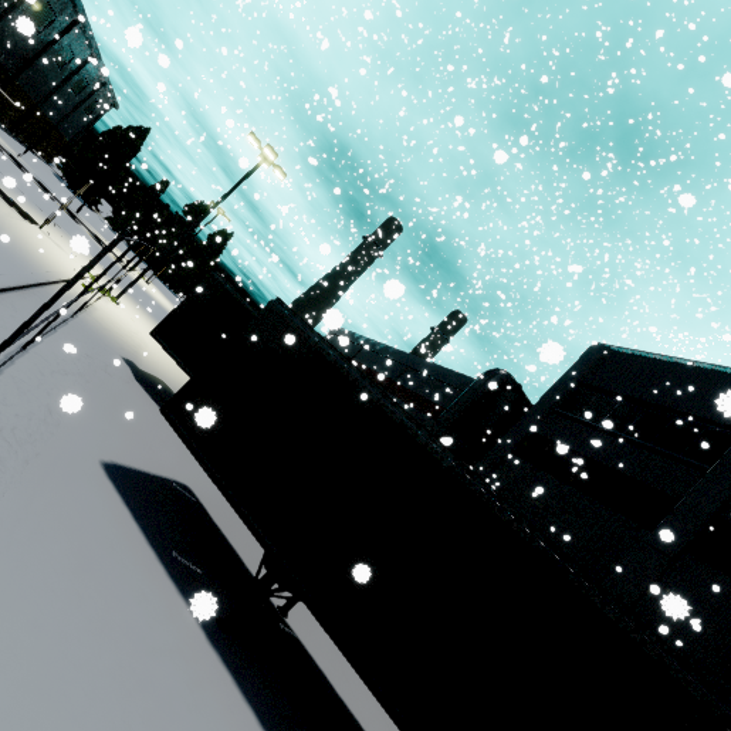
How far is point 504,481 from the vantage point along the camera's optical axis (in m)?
20.6

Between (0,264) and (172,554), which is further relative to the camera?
(0,264)

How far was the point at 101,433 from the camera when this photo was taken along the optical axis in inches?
331

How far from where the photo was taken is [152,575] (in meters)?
6.06

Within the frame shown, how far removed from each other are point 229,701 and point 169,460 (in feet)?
19.8

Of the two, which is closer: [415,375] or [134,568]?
[134,568]

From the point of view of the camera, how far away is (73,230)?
30.4m

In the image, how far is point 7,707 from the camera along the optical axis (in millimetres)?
3162

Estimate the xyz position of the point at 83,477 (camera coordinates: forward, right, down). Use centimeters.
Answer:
(664, -436, 174)

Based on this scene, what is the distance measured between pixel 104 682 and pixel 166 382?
13564 mm

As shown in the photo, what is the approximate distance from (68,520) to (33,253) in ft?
42.0

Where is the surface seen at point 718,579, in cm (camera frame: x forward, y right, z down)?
(1335, 1009, 620)

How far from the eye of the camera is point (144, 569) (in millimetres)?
6005

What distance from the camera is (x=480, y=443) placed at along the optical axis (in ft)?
78.7

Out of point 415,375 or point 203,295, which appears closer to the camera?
point 203,295

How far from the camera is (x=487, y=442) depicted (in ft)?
79.2

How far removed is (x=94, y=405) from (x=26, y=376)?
1.86 meters

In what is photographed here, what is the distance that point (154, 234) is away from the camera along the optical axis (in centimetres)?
6882

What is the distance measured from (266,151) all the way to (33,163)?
42.7 metres

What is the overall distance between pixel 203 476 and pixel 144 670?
22.9 ft

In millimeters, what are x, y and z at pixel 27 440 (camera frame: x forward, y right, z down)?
(6076, -4781, 1073)

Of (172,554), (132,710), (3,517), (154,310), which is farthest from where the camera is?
(154,310)

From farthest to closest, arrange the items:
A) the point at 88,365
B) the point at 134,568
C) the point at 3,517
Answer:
the point at 88,365 > the point at 134,568 > the point at 3,517
